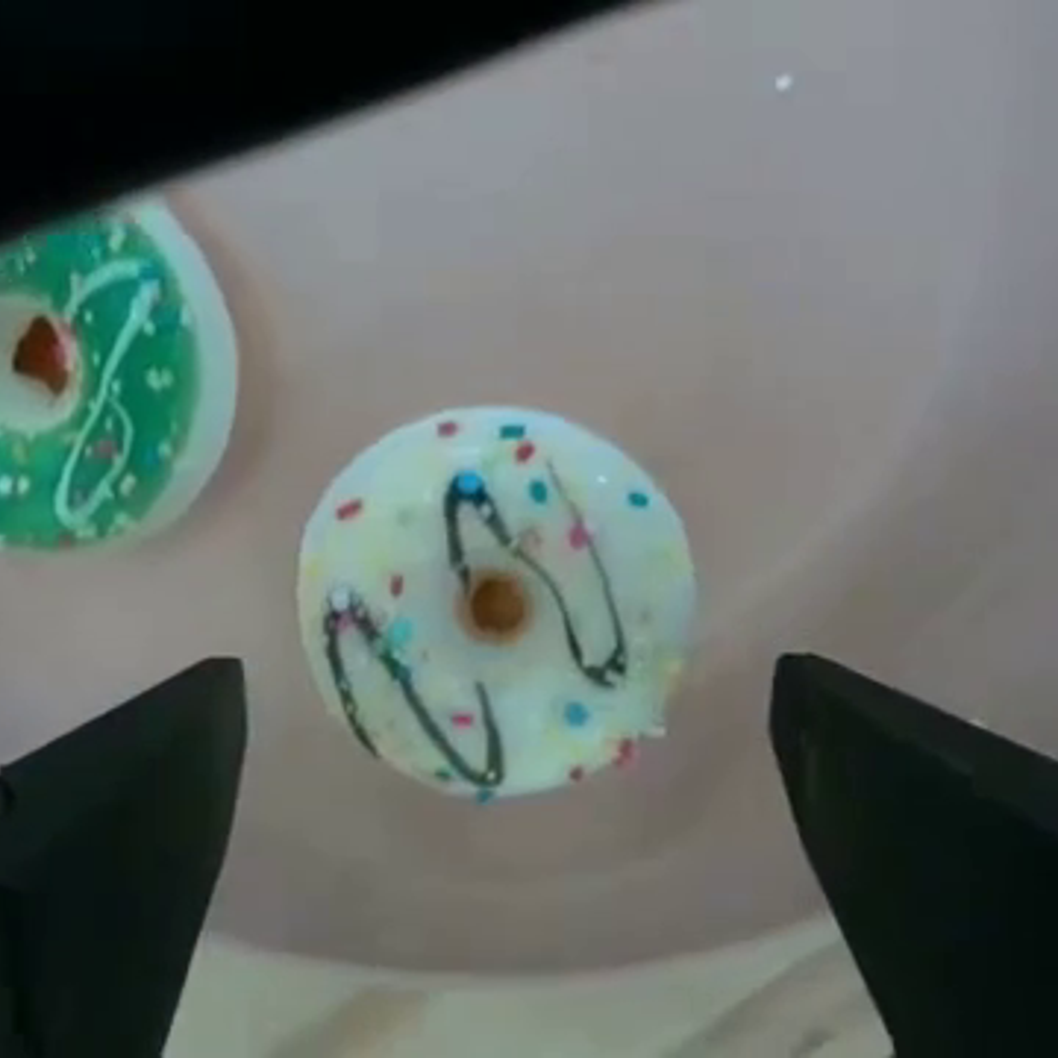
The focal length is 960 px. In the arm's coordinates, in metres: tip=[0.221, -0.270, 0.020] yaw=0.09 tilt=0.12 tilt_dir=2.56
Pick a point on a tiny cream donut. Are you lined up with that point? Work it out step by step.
Tiny cream donut: at (492, 601)
Where the gripper would land: (519, 689)
Error right in the image ≈ -0.004 m
Error up in the image ≈ 0.010 m
Image right, in the arm's axes = (cos(yaw), sin(yaw)) = (cos(0.09), sin(0.09)) = (0.996, 0.090)
Image up, in the arm's axes = (-sin(yaw), cos(yaw)) = (-0.090, 0.996)
Move = error right * image right + error up * image up = -0.004 * (0.996, 0.090) + 0.010 * (-0.090, 0.996) = (-0.005, 0.010) m
Target = tip + move = (0.221, -0.270) + (-0.005, 0.010) = (0.216, -0.260) m
Length of the move = sqrt((-0.005)^2 + 0.010^2) = 0.011 m
Lined up (within 0.02 m)? 0.011 < 0.02, so yes
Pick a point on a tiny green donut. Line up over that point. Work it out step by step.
Tiny green donut: at (42, 371)
Where the gripper would land: (519, 689)
Error right in the image ≈ -0.060 m
Error up in the image ≈ 0.036 m
Image right, in the arm's axes = (cos(yaw), sin(yaw)) = (cos(0.09), sin(0.09)) = (0.996, 0.090)
Image up, in the arm's axes = (-sin(yaw), cos(yaw)) = (-0.090, 0.996)
Move = error right * image right + error up * image up = -0.060 * (0.996, 0.090) + 0.036 * (-0.090, 0.996) = (-0.063, 0.030) m
Target = tip + move = (0.221, -0.270) + (-0.063, 0.030) = (0.158, -0.240) m
Length of the move = sqrt((-0.063)^2 + 0.030^2) = 0.070 m
Lined up already (within 0.02 m)? 0.070 >= 0.02, so no
